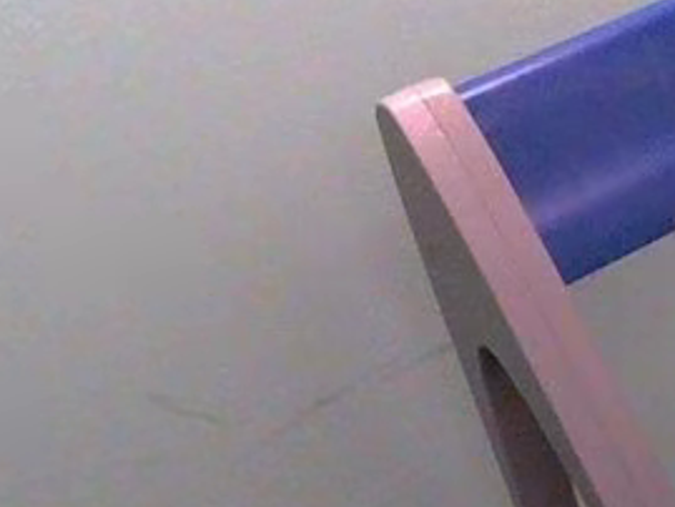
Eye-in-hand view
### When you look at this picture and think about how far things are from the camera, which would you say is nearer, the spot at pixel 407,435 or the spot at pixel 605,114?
The spot at pixel 605,114

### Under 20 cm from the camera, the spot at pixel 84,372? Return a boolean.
False

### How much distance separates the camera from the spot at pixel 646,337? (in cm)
40.2 cm

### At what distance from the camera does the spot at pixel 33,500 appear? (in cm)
38.0 cm

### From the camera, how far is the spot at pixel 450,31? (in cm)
37.8 cm

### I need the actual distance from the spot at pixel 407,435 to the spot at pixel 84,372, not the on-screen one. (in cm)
12.3 cm

